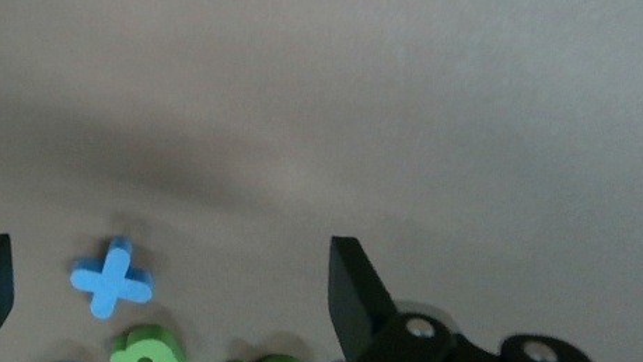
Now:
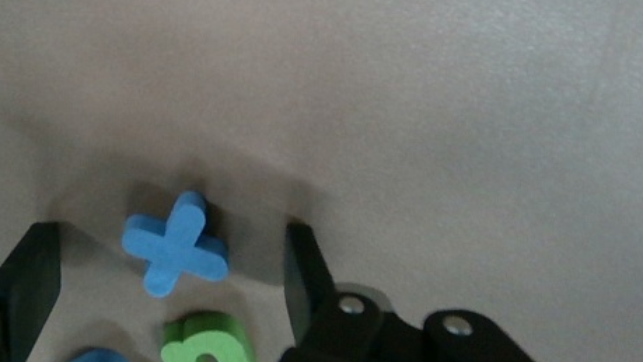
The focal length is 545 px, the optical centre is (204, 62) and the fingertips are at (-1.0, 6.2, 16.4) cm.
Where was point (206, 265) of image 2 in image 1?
[135, 291]
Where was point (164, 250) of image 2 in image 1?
[103, 283]
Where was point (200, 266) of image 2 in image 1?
[131, 293]
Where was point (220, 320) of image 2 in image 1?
[154, 331]
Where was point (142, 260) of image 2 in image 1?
[88, 292]
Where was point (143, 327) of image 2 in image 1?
[97, 342]
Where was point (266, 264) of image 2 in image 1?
[182, 286]
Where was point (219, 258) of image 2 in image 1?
[144, 285]
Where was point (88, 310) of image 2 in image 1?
[54, 334]
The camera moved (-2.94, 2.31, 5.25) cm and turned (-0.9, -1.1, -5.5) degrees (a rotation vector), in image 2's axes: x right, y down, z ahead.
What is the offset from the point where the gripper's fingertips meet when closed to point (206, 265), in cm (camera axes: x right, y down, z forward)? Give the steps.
Same point in image 1: (135, 291)
Lens distortion: small
With the camera's turn undone = (135, 291) rotated by (0.9, 1.1, 5.5) degrees = (125, 273)
Shift in x = 125 - 206 = -81 px
Pixels from centre = 125 - 204 = -79 px
Depth = (focal length × move right - pixels from centre × move ahead) / shift = (545 × (-2.94) - (-79) × 5.25) / (-81) = (-1602.3 - (-414.75)) / (-81) = -1187.55 / (-81) = 14.7 cm
Right of the camera = (x - centre x) × depth / focal length = (206 - 204) × 14.7 / 545 = 0.1 cm
Down from the camera = (y - centre y) × depth / focal length = (265 - 62) × 14.7 / 545 = 5.5 cm
From the fingertips = (right, down, depth) - fingertips = (0.1, 5.5, 14.7) - (-1.0, 6.2, 16.4) = (1.1, -0.7, -1.7) cm
Is that point where the fingertips would close? yes
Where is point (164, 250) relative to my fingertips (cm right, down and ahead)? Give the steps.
Same point in image 1: (103, 283)
Lens distortion: small
With the camera's turn undone = (103, 283) rotated by (0.9, 1.1, 5.5) degrees = (94, 262)
Shift in x = 94 - 164 = -70 px
Pixels from centre = 94 - 204 = -110 px
Depth = (focal length × move right - pixels from centre × move ahead) / shift = (545 × (-2.94) - (-110) × 5.25) / (-70) = (-1602.3 - (-577.5)) / (-70) = -1024.8 / (-70) = 14.6 cm
Right of the camera = (x - centre x) × depth / focal length = (164 - 204) × 14.6 / 545 = -1.1 cm
Down from the camera = (y - centre y) × depth / focal length = (250 - 62) × 14.6 / 545 = 5.0 cm
From the fingertips = (right, down, depth) - fingertips = (-1.1, 5.0, 14.6) - (-1.0, 6.2, 16.4) = (-0.1, -1.2, -1.8) cm
Is that point where the fingertips would close? maybe
